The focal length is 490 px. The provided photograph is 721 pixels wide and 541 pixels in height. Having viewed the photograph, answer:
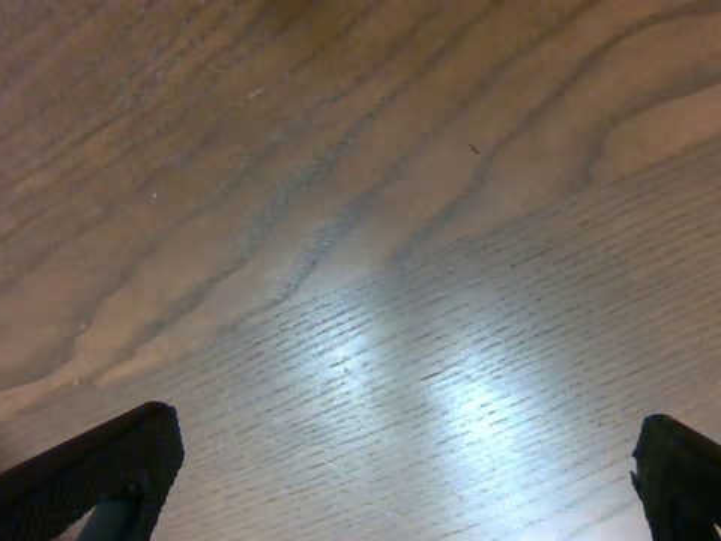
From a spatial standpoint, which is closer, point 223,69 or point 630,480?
point 223,69

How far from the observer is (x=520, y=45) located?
0.151m

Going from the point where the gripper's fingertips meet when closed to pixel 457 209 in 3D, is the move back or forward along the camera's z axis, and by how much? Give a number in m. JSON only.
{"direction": "forward", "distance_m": 0.081}

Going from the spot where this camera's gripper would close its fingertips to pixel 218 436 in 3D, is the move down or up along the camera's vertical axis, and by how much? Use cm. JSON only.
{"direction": "down", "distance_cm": 4.2}

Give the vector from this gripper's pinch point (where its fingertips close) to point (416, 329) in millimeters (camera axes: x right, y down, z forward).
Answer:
(15, -10, 103)

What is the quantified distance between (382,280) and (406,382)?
0.049 m

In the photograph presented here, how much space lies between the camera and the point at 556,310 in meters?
0.186

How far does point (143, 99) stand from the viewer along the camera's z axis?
174mm

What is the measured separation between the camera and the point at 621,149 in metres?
0.160

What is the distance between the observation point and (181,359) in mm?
216

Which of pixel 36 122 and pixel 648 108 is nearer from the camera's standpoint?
pixel 648 108

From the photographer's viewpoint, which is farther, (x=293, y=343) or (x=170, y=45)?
(x=293, y=343)

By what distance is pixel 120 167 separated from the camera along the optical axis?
0.184 meters

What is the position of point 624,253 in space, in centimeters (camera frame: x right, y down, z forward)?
(9.9, -0.6, 17.4)

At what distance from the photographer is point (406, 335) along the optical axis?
0.199 metres

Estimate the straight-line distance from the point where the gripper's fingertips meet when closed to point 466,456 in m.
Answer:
0.142

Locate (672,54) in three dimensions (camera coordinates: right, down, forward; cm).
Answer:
(10.0, -6.9, 14.7)

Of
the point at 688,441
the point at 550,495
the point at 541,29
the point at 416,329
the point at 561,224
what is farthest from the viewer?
the point at 550,495

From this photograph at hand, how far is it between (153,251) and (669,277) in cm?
19.9

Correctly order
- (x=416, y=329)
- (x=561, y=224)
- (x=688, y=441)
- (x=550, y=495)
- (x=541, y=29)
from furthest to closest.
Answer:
(x=550, y=495), (x=416, y=329), (x=561, y=224), (x=541, y=29), (x=688, y=441)

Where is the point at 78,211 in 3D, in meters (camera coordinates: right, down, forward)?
(-0.106, -0.023, 0.193)

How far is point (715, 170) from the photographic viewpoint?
158 mm

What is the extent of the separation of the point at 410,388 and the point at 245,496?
0.105 m

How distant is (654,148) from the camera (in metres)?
0.158

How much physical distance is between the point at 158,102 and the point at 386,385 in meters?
0.139

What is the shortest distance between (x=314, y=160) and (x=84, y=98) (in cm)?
8.1

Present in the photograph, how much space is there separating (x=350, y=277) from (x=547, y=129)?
0.294 feet
